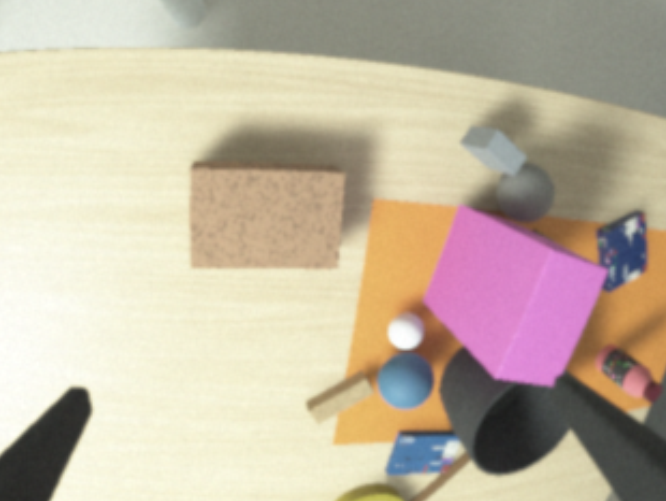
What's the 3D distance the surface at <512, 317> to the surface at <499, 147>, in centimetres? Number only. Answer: 17.1
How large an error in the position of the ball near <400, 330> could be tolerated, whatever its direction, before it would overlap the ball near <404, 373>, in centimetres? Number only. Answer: 0.8
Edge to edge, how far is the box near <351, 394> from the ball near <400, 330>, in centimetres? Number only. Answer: 5.2
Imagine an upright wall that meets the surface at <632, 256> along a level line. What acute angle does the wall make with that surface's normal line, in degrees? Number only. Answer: 0
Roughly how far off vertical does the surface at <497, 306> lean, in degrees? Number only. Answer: 0
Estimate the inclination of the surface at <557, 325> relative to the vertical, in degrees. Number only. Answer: 90
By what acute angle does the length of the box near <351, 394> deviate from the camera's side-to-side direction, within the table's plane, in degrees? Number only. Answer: 29
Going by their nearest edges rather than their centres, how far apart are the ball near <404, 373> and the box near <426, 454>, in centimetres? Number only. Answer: 7.0
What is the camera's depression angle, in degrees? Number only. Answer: 69
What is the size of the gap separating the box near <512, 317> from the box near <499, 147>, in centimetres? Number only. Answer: 4.9
